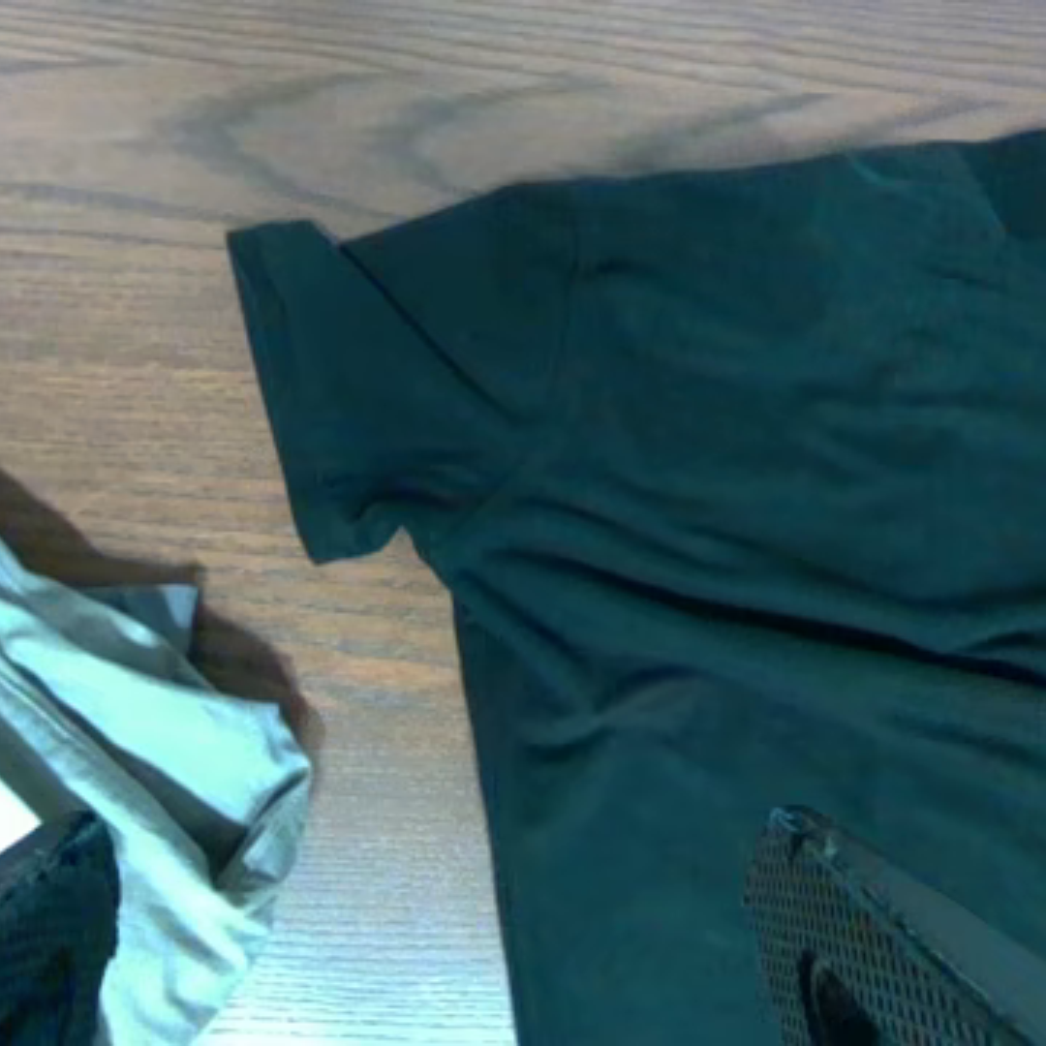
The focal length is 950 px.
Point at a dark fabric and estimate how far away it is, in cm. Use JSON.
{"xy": [873, 498], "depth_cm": 41.0}
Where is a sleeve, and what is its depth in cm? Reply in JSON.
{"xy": [408, 321], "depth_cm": 41.4}
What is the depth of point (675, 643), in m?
0.39
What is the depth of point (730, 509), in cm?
40.5
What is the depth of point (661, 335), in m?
0.42
